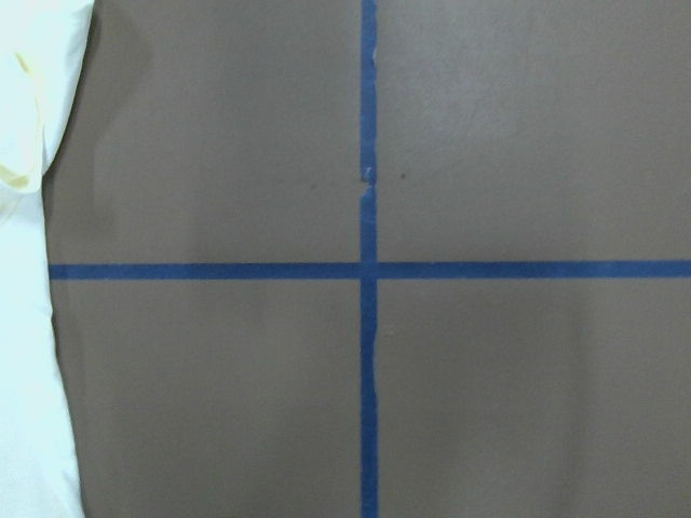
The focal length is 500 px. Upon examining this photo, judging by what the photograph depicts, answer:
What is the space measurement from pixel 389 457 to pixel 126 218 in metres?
0.215

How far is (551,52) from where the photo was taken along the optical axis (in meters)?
0.300

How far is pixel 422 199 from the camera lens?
0.974 ft

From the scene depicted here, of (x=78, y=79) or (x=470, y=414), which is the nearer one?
(x=470, y=414)

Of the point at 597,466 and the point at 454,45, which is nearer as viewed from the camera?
the point at 597,466

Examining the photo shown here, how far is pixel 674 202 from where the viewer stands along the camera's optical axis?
0.930 feet

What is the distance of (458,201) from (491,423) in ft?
0.420

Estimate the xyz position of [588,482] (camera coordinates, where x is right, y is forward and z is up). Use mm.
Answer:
(131, 270, -123)

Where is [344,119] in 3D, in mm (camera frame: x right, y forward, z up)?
(-1, 307, 85)

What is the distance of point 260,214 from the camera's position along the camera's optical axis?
12.02 inches

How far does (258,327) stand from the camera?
0.298m

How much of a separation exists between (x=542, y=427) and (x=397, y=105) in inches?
8.06

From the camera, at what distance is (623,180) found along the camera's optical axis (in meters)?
0.287

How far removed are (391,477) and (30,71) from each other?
345 mm

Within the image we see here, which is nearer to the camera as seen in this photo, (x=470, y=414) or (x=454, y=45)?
(x=470, y=414)

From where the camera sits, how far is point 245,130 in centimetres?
31.3

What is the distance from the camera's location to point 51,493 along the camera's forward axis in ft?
0.969

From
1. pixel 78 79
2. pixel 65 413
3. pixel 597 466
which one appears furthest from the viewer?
pixel 78 79

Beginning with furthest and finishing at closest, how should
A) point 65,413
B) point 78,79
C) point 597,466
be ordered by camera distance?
point 78,79 → point 65,413 → point 597,466

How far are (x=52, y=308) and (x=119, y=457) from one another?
0.101 m

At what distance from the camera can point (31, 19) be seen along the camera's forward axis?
1.097 ft

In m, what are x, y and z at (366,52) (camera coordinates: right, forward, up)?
(0.012, 0.311, 0.128)

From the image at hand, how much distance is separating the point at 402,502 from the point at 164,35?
32.3 cm
